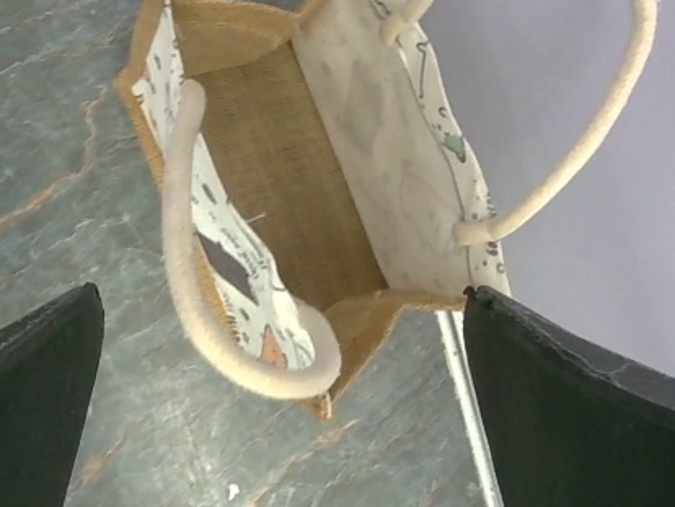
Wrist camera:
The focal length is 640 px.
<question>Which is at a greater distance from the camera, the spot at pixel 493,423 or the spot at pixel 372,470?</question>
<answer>The spot at pixel 372,470, I'd say.</answer>
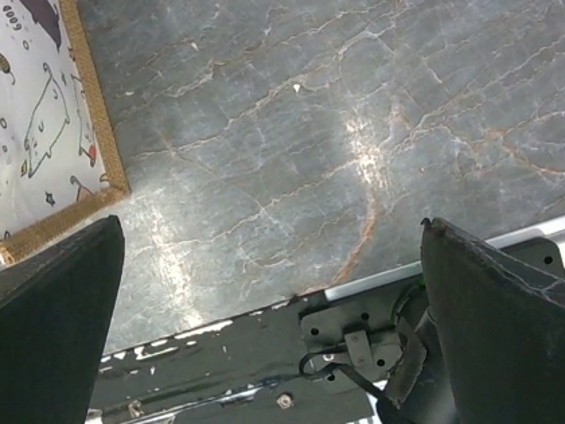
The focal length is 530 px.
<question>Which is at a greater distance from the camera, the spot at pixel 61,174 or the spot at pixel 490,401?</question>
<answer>The spot at pixel 61,174, I'd say.</answer>
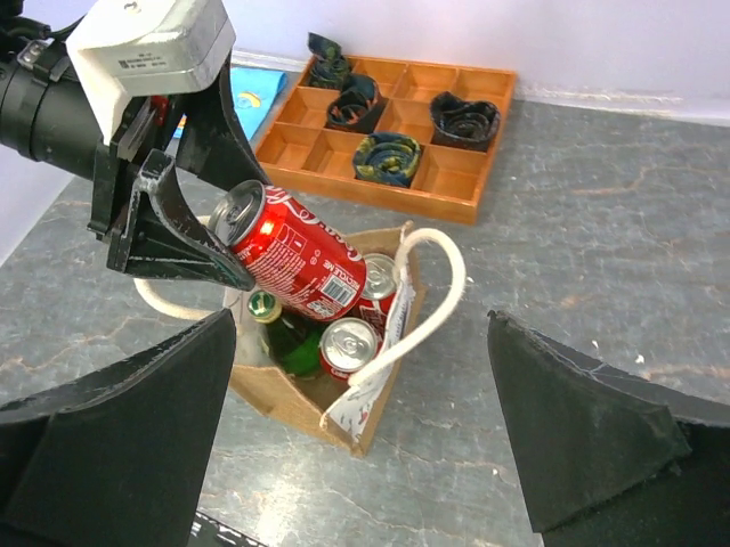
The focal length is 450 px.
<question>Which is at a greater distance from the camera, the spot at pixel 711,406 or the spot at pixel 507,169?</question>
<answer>The spot at pixel 507,169, I'd say.</answer>
